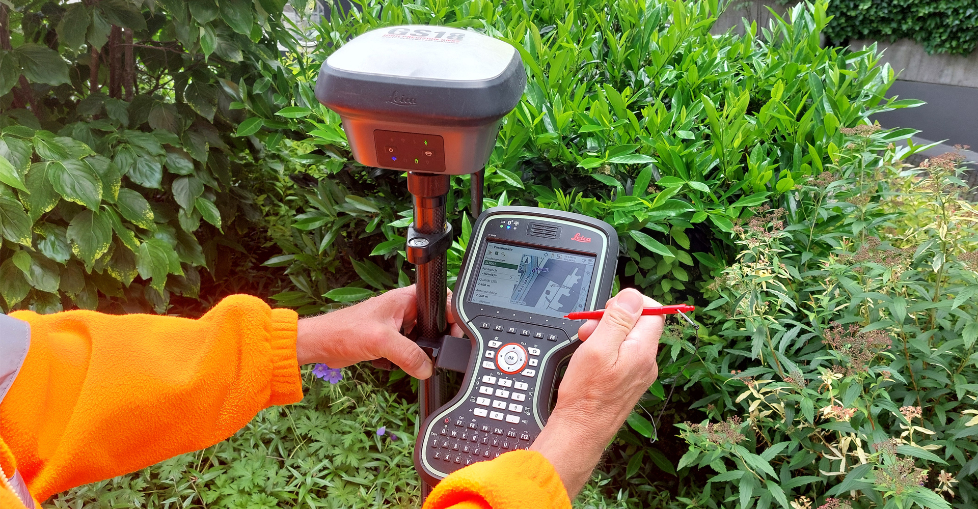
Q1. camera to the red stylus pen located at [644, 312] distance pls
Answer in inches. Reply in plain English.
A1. Seen from the camera, the red stylus pen located at [644, 312] lies at a depth of 23.9 inches.

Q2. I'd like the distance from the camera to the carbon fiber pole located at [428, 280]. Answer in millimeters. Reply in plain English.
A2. The distance from the camera to the carbon fiber pole located at [428, 280] is 646 millimeters.

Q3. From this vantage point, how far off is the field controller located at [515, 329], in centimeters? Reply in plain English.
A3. From the lens, the field controller located at [515, 329] is about 65.5 centimeters away.

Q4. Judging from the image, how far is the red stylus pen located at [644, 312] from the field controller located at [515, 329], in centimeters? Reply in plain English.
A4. Measured in 3D, the distance from the red stylus pen located at [644, 312] to the field controller located at [515, 329] is 11.4 centimeters.

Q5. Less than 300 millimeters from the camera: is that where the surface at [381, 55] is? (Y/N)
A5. N

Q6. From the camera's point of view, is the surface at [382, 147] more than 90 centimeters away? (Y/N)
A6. N

